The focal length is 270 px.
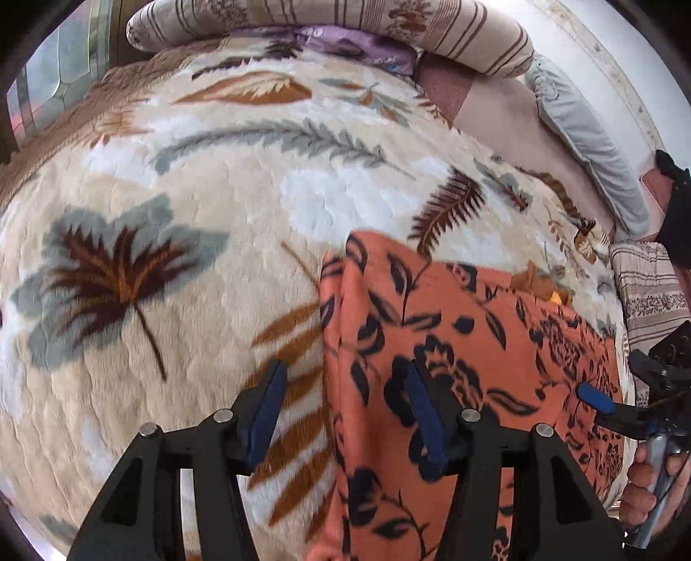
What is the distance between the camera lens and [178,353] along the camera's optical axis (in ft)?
0.355

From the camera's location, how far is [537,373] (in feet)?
0.522

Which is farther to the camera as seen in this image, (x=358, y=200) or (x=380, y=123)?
(x=380, y=123)

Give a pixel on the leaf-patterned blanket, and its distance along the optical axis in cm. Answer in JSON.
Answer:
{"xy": [172, 215], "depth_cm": 13.8}

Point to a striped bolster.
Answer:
[347, 10]

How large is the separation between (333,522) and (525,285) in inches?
9.90

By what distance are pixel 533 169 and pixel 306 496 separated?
67.0 centimetres

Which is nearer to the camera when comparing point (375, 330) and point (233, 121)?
point (375, 330)

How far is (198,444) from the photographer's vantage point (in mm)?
60

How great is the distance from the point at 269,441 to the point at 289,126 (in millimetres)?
257

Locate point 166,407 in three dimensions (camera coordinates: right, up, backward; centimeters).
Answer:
(-8.2, -5.1, -9.5)

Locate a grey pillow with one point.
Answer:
[582,129]

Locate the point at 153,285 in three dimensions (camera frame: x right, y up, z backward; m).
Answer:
(-0.102, 0.006, -0.116)

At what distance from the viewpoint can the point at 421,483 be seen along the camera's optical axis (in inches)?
3.83

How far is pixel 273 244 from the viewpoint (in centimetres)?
15.6

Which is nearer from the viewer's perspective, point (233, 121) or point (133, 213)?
point (133, 213)

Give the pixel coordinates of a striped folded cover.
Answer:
[648,284]

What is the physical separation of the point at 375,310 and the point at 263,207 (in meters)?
0.103

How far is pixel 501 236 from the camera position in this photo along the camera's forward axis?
0.272 metres

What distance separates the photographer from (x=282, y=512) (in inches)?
3.55

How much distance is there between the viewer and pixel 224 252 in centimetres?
14.1
